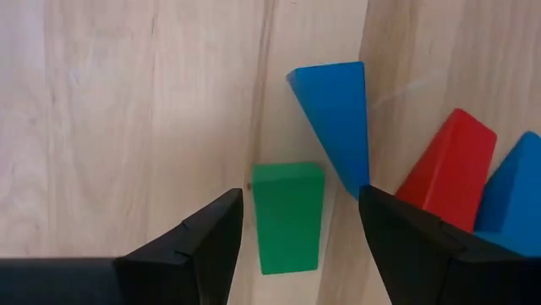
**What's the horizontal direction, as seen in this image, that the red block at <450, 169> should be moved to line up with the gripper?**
left

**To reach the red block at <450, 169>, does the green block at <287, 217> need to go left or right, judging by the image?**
right

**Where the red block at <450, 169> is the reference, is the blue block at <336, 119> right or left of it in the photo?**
left

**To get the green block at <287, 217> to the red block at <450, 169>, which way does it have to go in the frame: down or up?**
up

